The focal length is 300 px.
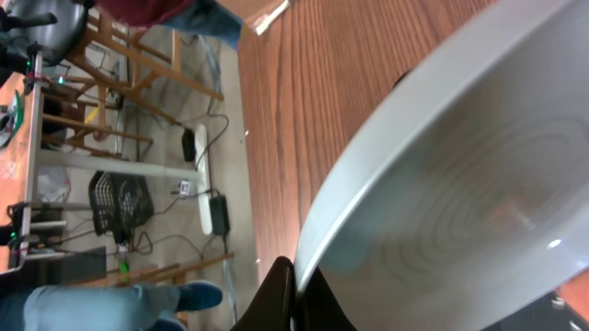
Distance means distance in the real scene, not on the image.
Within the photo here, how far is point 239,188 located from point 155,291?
72.9 centimetres

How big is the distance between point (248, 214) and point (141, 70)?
1.29m

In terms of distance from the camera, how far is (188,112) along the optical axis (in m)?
2.06

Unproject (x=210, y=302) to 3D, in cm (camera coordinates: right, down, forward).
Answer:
(-38.3, 61.7, 134.0)

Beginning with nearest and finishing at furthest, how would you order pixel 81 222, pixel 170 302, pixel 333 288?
1. pixel 333 288
2. pixel 170 302
3. pixel 81 222

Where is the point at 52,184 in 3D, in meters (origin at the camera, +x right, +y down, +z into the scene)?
(-2.183, 0.165, 2.664)

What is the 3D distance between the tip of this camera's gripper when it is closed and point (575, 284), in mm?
196

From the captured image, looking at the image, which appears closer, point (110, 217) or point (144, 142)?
point (110, 217)

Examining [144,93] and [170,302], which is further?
[144,93]

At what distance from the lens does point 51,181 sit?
104.62 inches

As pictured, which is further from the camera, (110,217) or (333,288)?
(110,217)

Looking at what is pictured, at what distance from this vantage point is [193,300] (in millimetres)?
1289

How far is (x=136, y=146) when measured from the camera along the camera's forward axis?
7.861 feet

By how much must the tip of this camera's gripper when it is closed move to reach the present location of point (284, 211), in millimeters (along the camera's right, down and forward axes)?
(-11, 20, 256)

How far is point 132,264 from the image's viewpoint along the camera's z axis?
86.60 inches

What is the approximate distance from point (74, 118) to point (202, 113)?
1.25 meters

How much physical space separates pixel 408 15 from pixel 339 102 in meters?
0.11

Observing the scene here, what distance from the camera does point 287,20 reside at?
1.284 feet

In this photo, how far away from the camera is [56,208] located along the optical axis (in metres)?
2.35

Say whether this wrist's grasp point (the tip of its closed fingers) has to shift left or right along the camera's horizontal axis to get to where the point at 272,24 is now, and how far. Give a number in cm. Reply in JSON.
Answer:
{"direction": "left", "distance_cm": 3.0}

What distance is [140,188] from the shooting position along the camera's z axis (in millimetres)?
2097

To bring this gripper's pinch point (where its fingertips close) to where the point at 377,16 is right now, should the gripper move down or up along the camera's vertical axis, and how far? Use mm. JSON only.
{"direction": "up", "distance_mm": 192}

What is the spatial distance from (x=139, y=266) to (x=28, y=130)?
54.32 inches

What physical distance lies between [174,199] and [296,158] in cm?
186.0

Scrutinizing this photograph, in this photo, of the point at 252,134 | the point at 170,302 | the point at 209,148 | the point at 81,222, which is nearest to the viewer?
the point at 252,134

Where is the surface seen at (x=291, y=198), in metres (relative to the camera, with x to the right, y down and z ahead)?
(-0.005, 0.037, 0.348)

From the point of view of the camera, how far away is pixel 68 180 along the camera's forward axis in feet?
9.04
